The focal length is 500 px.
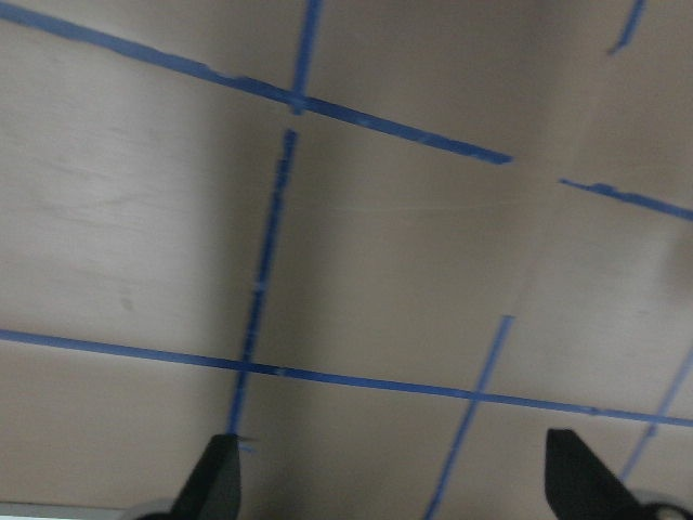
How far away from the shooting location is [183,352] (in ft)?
1.573

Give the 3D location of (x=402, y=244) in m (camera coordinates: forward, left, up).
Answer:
(0.447, -0.047, 0.016)

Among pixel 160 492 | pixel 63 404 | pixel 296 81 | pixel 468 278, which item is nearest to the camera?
pixel 296 81

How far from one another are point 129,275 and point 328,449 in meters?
0.262

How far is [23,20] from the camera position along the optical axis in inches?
14.61

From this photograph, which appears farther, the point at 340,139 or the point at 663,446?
the point at 663,446

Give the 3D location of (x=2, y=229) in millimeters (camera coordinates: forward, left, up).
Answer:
(434, 301, 29)

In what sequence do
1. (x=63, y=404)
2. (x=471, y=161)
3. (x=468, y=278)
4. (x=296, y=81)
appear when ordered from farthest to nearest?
(x=63, y=404)
(x=468, y=278)
(x=471, y=161)
(x=296, y=81)

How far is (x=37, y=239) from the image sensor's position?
0.438 metres

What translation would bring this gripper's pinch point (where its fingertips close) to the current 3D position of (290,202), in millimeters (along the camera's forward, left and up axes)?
(271, 63, 109)

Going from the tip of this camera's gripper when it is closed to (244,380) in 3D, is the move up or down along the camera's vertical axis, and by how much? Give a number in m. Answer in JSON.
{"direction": "down", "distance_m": 0.058}

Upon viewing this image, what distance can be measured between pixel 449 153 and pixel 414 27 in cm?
10.2

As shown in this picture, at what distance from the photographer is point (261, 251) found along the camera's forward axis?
1.462 ft

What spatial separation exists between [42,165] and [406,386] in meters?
0.380

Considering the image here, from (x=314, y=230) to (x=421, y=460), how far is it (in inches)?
10.77

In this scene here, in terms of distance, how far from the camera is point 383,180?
42.7cm

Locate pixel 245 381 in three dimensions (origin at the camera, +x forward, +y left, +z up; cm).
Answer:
(49.0, 10.2, -11.7)

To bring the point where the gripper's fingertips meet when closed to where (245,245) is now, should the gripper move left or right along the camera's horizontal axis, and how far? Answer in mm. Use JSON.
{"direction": "left", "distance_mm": 104}

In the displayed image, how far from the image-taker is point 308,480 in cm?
53.3

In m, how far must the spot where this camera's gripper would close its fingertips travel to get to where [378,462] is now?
0.397

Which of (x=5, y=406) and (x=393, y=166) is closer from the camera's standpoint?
(x=393, y=166)

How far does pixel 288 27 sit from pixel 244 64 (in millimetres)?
44

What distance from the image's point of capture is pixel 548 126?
0.415 m

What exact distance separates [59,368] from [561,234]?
486 millimetres

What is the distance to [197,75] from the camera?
0.395 meters

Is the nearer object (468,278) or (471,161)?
(471,161)

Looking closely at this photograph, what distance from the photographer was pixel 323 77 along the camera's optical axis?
398mm
